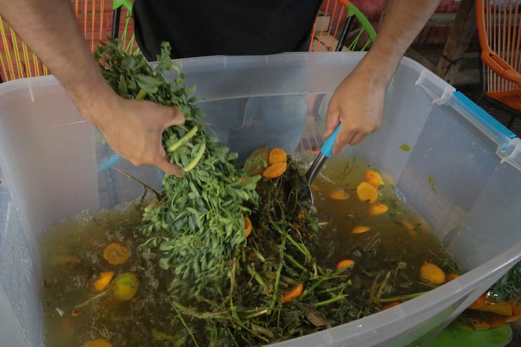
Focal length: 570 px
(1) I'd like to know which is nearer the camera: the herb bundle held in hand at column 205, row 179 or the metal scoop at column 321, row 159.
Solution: The herb bundle held in hand.
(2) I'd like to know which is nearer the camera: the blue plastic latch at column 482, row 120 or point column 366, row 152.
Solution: The blue plastic latch at column 482, row 120.
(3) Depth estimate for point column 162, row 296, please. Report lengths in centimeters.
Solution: 92.2 centimeters.
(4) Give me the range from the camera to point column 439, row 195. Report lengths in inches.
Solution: 42.4 inches.
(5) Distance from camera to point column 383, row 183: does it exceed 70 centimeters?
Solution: Yes.
